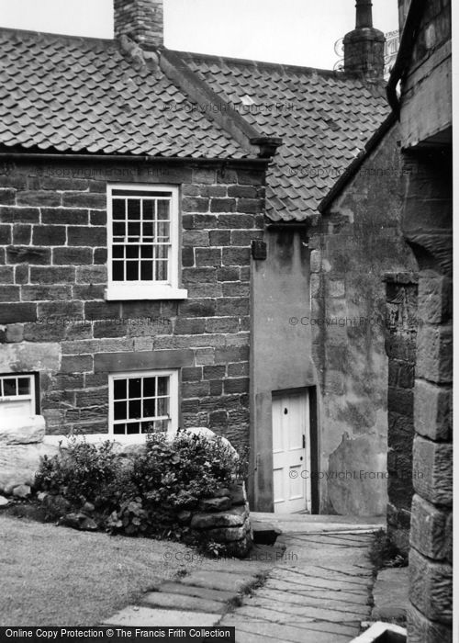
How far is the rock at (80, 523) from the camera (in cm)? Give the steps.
Endpoints: (59, 518), (98, 528)
Real span ≈ 40.5 cm
Apparent span = √((98 − 59)² + (528 − 518)²) = 40 px
Focal length ≈ 900 px
Depth = focal length × real span ÷ apparent span = 900 × 40.5 ÷ 40 = 911.2 cm
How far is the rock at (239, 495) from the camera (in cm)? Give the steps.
Endpoints: (238, 482), (238, 505)
Real span ≈ 24.7 cm
Apparent span = 505 − 482 = 23 px
Depth = focal length × real span ÷ apparent span = 900 × 24.7 ÷ 23 = 966.5 cm
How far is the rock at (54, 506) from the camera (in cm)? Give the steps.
Endpoints: (41, 506), (70, 506)
Real span ≈ 29.5 cm
Apparent span = 70 − 41 = 29 px
Depth = focal length × real span ÷ apparent span = 900 × 29.5 ÷ 29 = 915.5 cm
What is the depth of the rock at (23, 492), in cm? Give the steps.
Endpoints: (12, 491), (31, 491)
Real span ≈ 19.9 cm
Apparent span = 31 − 12 = 19 px
Depth = focal length × real span ÷ apparent span = 900 × 19.9 ÷ 19 = 942.6 cm
